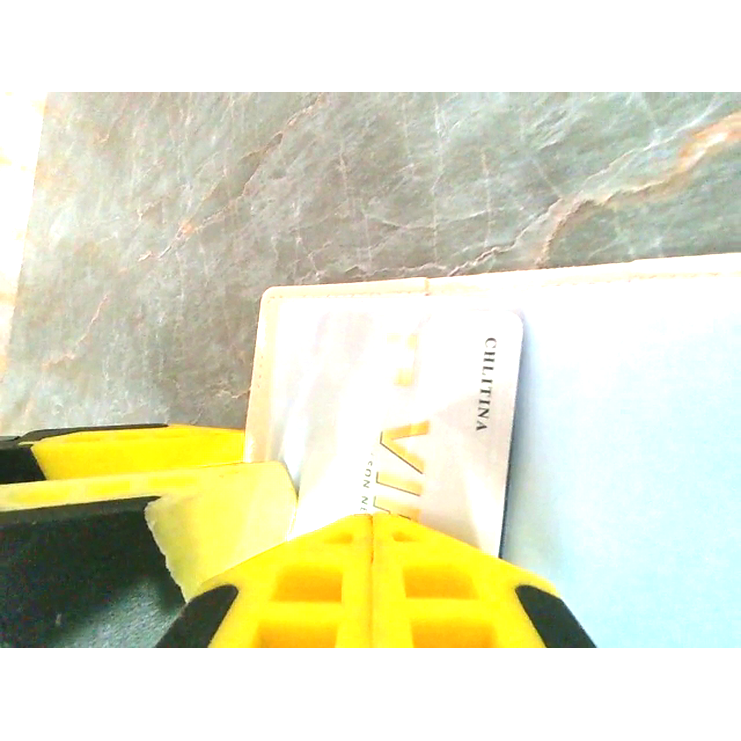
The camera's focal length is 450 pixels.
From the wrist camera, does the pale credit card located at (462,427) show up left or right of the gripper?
right
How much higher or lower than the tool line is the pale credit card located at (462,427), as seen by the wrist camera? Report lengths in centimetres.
2.2 up
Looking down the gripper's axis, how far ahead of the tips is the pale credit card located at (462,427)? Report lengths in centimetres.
0.7
